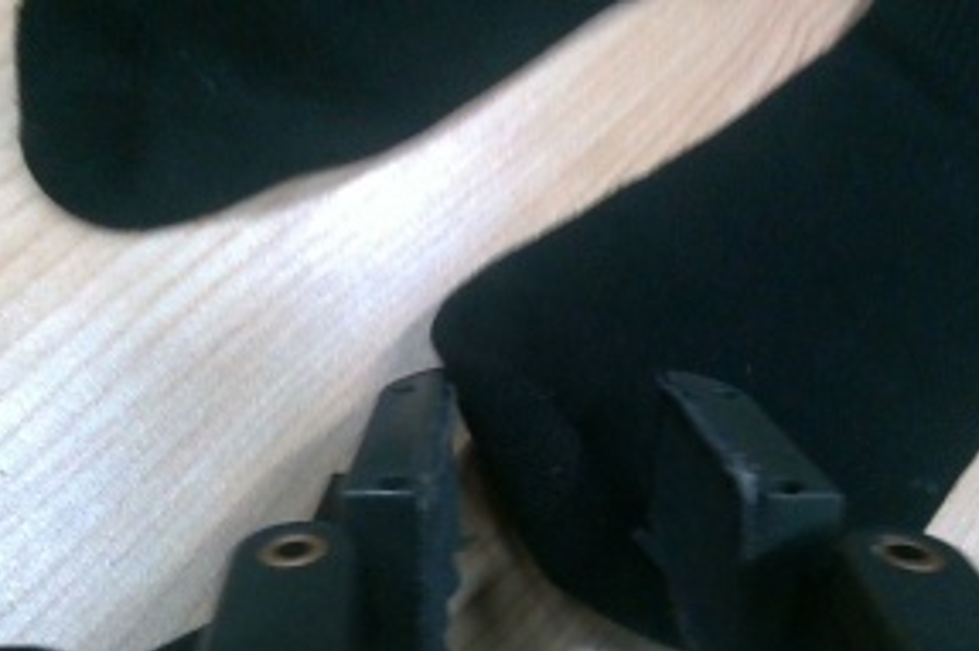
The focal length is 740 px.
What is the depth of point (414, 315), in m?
0.125
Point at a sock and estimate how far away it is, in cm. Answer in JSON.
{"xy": [861, 260], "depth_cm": 15.0}
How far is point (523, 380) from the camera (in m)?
0.110
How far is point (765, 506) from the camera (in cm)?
7.0
